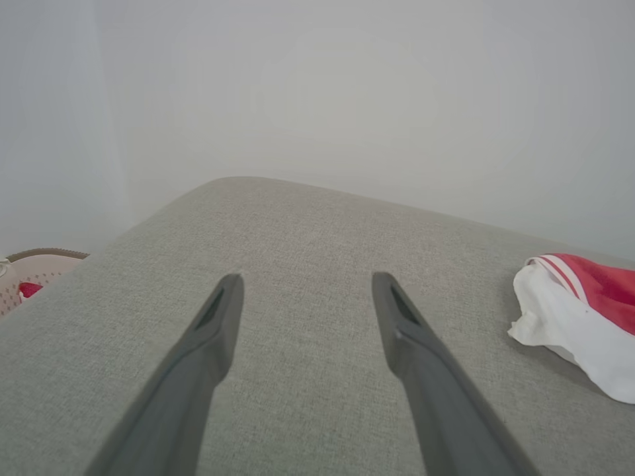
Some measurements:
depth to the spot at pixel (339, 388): 21.0cm
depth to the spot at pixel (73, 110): 59.3cm
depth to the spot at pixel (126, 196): 79.2cm
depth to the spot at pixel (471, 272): 31.4cm
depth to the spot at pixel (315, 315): 25.4cm
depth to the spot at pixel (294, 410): 19.7cm
